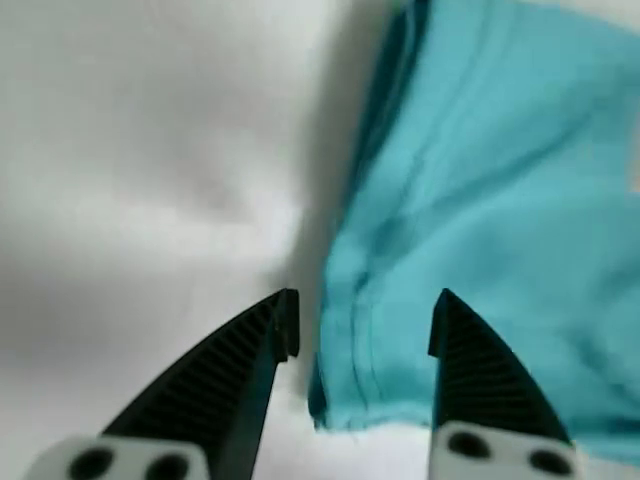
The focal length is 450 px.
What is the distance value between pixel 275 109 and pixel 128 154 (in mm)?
42

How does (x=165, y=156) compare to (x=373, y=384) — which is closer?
(x=165, y=156)

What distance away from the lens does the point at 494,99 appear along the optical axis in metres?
0.12

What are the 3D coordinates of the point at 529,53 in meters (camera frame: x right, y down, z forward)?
(0.053, -0.044, 0.111)

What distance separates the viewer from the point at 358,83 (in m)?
0.12

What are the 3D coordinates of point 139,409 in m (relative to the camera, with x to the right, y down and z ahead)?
(-0.032, 0.033, 0.086)

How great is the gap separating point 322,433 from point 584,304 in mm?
110

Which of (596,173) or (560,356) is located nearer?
(596,173)

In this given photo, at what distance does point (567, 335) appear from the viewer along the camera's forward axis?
162 mm

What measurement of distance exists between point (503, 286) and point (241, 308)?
3.40 inches

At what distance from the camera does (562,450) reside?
73 mm

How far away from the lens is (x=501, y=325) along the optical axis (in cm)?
15.6

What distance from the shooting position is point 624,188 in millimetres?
130

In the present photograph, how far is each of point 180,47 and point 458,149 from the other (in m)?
0.08

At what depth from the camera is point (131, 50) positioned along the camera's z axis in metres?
0.11

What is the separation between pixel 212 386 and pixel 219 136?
6.4 cm

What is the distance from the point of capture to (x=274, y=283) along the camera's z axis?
0.484 ft

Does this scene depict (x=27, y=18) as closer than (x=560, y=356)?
Yes

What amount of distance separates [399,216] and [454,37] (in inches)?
1.89

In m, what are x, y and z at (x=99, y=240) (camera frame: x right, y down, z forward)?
(-0.063, 0.002, 0.138)

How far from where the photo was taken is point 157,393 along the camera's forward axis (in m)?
0.09
